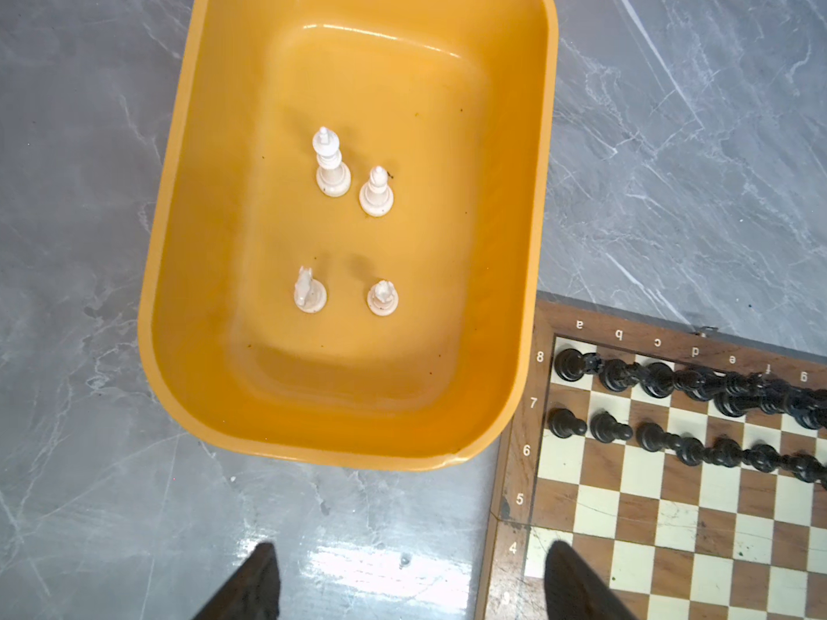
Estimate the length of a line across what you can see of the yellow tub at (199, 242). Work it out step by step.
Real size ≈ 16.6 cm
Edges: (157, 207), (540, 242)
Size in the image = sqrt((540 - 157)^2 + (242 - 207)^2) = 385 px
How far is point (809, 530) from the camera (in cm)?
24.1
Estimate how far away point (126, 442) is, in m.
0.21
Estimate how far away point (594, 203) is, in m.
0.26
